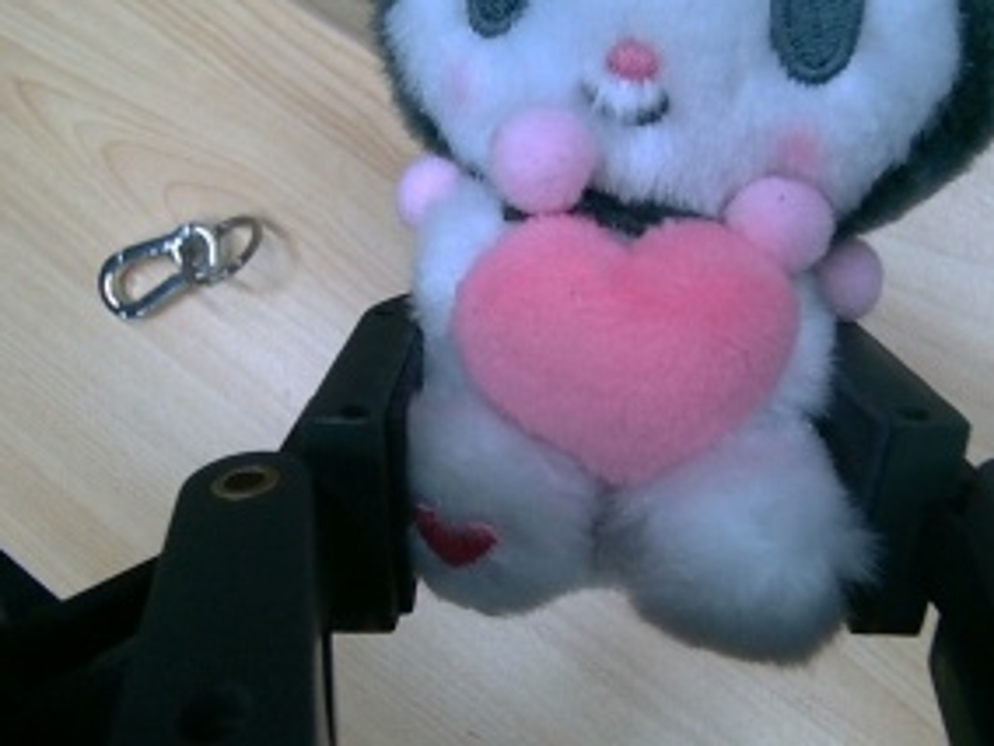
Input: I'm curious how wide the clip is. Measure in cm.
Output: 2.0
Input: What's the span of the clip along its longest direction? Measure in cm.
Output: 6.1
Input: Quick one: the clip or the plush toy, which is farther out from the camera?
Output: clip
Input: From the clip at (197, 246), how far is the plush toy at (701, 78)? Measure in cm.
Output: 22.0
